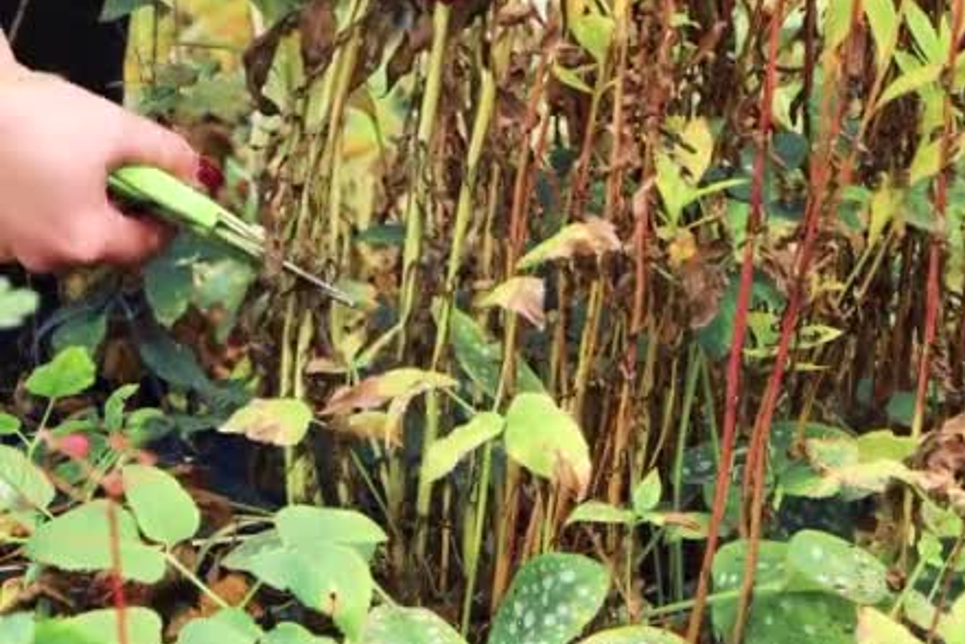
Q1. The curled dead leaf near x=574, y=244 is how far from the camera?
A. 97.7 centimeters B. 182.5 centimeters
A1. B. 182.5 centimeters

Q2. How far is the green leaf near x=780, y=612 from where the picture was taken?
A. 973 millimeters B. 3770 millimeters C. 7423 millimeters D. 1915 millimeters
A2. D. 1915 millimeters

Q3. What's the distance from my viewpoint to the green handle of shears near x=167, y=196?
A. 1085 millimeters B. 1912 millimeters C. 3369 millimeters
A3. B. 1912 millimeters

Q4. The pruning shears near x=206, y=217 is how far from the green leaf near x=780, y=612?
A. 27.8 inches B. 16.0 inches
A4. B. 16.0 inches

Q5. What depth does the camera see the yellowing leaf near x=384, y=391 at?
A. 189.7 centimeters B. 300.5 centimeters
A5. A. 189.7 centimeters

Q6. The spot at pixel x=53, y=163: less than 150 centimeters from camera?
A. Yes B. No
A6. B. No

